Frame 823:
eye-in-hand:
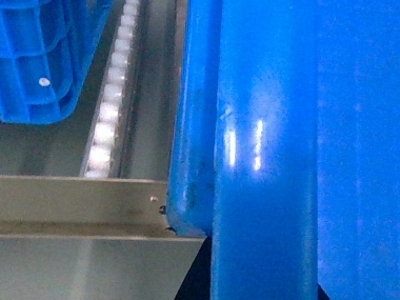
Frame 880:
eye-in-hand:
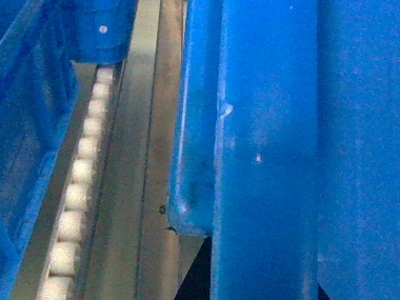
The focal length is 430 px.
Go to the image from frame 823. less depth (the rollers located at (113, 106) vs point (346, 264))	point (346, 264)
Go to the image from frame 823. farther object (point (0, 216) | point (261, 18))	point (0, 216)
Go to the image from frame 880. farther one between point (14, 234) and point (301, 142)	point (14, 234)
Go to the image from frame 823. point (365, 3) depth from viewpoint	25.1 cm
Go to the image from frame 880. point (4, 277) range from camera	35.9 cm
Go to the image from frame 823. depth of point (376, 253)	21.7 cm
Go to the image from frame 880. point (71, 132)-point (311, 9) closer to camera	point (311, 9)
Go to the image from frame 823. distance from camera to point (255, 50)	6.8 cm
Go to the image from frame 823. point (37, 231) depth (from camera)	44.8 cm
